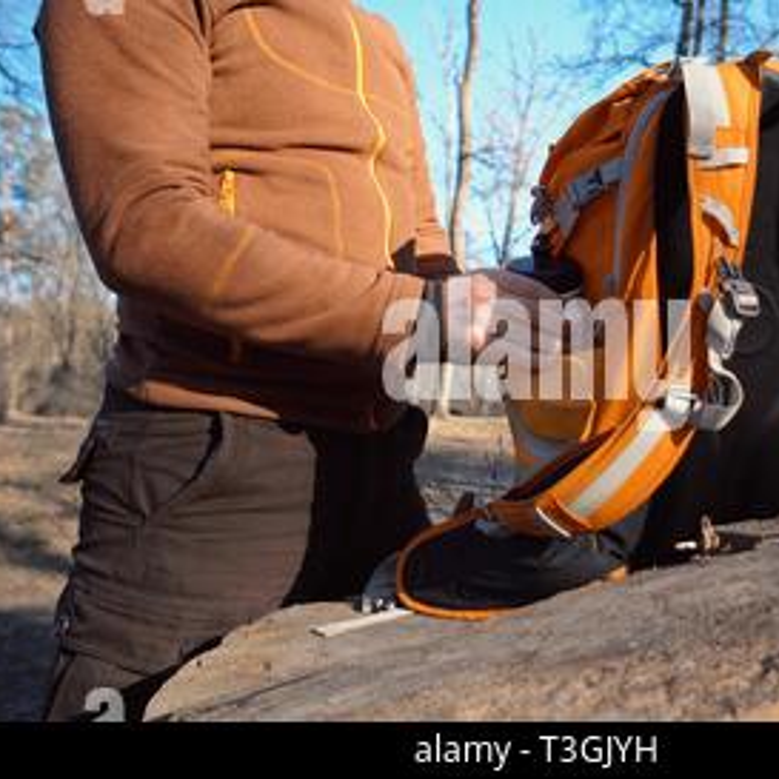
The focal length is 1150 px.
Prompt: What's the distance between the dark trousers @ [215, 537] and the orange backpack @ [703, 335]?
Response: 0.529 meters.

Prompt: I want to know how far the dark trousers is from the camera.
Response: 1.162 meters.

